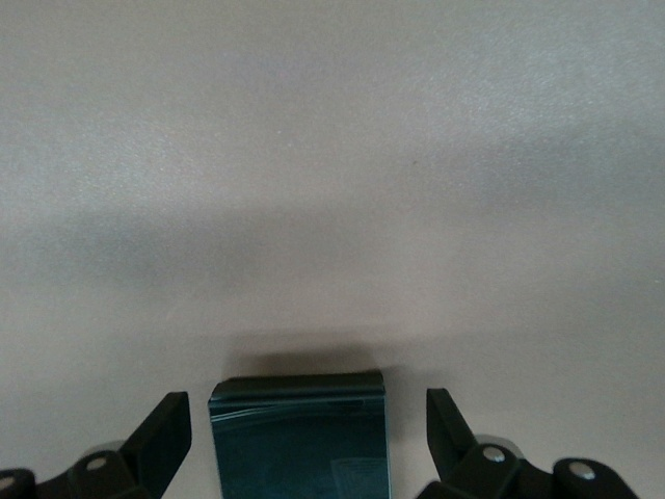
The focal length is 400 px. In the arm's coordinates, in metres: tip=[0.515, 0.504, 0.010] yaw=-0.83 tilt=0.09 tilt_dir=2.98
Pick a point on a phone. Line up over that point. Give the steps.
Phone: at (299, 438)
Going straight down, the gripper lands at: (308, 397)
Gap right in the picture ≈ -0.002 m
Gap up in the picture ≈ -0.011 m
Picture right, in the arm's axes = (cos(yaw), sin(yaw)) = (cos(-0.83), sin(-0.83)) = (0.675, -0.738)
Picture up, in the arm's axes = (-sin(yaw), cos(yaw)) = (0.738, 0.675)
Move = gap right * picture right + gap up * picture up = -0.002 * (0.675, -0.738) + (-0.011) * (0.738, 0.675) = (-0.009, -0.006) m
Target = tip + move = (0.515, 0.504) + (-0.009, -0.006) = (0.506, 0.498) m
Distance to move = sqrt((-0.009)^2 + (-0.006)^2) = 0.011 m
Lined up to begin with (within 0.02 m)? 0.011 < 0.02, so yes
